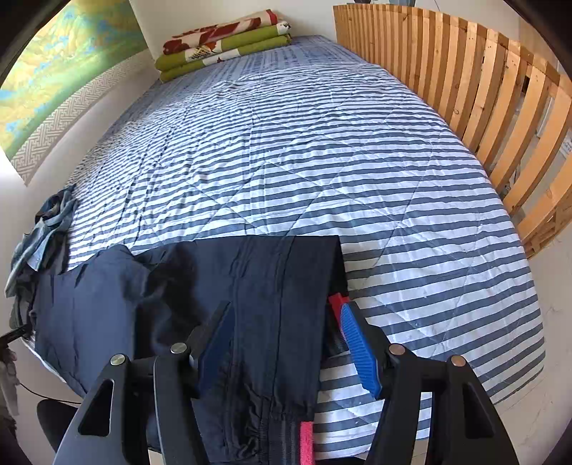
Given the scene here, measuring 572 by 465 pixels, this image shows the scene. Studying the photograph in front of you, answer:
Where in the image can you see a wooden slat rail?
[482, 107]

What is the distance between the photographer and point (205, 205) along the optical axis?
0.318m

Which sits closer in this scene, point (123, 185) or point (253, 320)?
point (253, 320)

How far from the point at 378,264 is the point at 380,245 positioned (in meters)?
0.023

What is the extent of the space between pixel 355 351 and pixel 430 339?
0.507ft

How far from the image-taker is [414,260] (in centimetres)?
22.0

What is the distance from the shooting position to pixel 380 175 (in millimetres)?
284

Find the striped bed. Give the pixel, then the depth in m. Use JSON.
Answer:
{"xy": [286, 143], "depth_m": 0.351}

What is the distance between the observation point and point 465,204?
0.235 metres

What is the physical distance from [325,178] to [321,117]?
17.6cm

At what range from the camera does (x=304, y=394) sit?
162mm

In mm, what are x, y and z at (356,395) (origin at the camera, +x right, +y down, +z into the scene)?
(67, 137, 169)

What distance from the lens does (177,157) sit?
0.402m

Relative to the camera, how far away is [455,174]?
26.0cm

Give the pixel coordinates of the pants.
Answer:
(107,303)

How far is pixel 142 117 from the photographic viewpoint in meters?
0.660

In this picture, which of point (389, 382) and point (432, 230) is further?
point (432, 230)

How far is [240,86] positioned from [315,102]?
319 millimetres

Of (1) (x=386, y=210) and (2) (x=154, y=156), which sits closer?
(1) (x=386, y=210)

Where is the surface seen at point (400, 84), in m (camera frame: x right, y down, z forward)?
(0.317, -0.455, 0.418)
